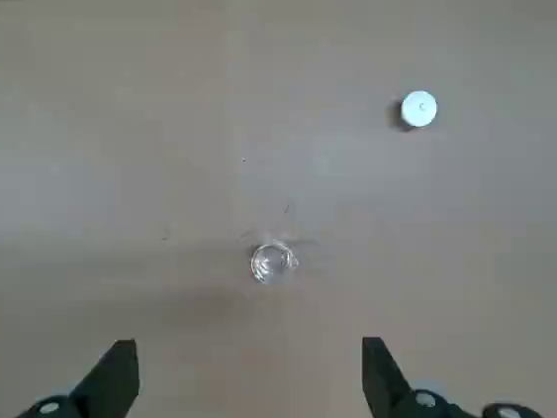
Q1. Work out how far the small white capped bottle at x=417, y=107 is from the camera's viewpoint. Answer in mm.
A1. 559 mm

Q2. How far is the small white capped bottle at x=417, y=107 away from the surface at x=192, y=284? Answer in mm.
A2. 436 mm

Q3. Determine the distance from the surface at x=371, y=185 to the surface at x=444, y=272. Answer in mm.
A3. 180 mm

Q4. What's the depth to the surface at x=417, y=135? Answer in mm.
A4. 597 mm

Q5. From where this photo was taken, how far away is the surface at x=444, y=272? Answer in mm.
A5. 604 mm

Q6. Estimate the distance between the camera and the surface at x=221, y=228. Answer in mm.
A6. 603 mm

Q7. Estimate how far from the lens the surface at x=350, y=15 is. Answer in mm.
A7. 591 mm

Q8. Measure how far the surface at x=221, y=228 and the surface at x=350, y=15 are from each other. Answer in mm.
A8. 388 mm

